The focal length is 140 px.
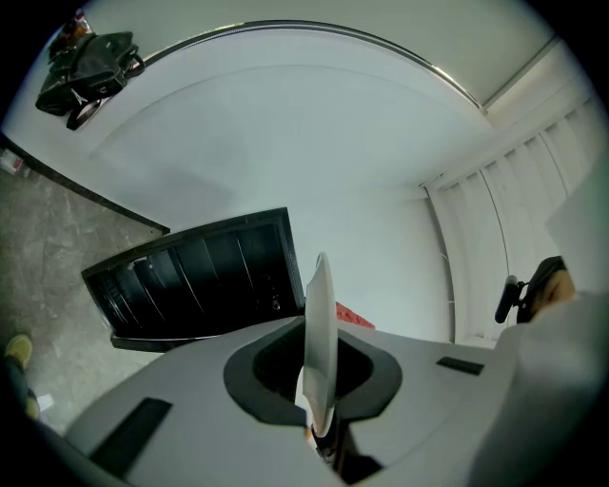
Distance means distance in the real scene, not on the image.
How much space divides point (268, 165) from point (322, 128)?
322mm

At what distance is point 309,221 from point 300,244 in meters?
0.208

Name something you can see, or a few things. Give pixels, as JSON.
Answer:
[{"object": "fridge", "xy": [201, 277]}, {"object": "plate", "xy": [319, 334]}]

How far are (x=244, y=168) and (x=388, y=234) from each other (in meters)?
1.276

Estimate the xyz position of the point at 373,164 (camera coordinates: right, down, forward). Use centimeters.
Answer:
(45.6, -54.5, 86.2)

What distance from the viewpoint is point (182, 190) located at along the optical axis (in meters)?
0.615

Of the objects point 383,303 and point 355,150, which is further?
point 383,303

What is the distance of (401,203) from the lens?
1.312 meters

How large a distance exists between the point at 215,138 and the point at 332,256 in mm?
1051

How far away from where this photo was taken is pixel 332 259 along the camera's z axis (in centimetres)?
114.9

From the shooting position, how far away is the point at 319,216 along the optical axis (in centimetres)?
116.5

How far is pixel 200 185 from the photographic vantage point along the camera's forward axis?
0.638 metres

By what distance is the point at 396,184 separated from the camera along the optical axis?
124.0 centimetres

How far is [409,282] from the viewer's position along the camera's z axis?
1.214 metres

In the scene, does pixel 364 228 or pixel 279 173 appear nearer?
pixel 279 173

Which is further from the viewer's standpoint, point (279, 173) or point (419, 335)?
point (419, 335)

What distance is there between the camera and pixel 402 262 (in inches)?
48.43

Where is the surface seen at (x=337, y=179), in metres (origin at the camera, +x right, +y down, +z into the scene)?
(0.220, -0.463, 0.975)
